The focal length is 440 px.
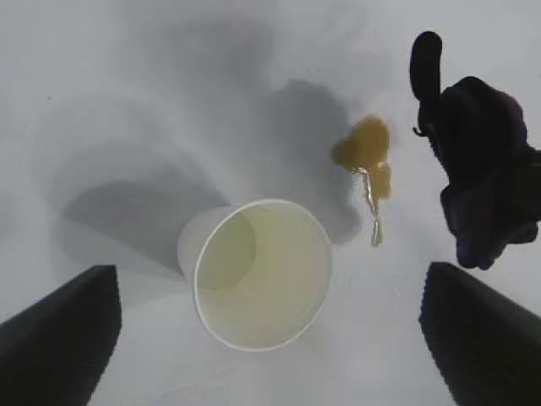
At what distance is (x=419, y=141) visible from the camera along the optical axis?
33.5 cm

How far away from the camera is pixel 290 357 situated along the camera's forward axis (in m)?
0.291

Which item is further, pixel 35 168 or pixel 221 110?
pixel 221 110

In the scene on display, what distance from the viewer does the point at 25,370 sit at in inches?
3.11

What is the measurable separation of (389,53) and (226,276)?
196 mm

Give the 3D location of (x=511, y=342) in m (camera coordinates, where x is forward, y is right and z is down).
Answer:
(0.084, 0.045, 0.029)

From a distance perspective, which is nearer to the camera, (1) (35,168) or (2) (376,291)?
(1) (35,168)

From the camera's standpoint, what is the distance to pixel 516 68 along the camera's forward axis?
372 millimetres

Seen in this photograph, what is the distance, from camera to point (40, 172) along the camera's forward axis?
22.2 cm

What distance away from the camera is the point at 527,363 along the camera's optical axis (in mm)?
79

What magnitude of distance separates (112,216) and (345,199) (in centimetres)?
15.4

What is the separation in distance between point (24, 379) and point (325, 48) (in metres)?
0.264

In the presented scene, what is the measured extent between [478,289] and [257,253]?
0.601 feet

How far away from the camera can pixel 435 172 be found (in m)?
0.343

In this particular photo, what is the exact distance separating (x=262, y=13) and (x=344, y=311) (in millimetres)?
207

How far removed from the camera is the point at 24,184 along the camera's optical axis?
0.219 m

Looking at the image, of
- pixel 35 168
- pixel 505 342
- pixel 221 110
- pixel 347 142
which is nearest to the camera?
pixel 505 342

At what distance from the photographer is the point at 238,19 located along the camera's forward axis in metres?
0.267

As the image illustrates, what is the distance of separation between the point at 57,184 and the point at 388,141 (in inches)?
8.64

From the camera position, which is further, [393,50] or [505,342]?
[393,50]

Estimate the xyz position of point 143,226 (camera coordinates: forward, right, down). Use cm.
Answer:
(24.5, -7.4, 1.9)

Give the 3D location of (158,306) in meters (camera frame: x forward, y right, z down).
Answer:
(0.250, -0.067, 0.066)

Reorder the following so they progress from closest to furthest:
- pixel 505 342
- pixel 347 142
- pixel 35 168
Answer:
1. pixel 505 342
2. pixel 35 168
3. pixel 347 142
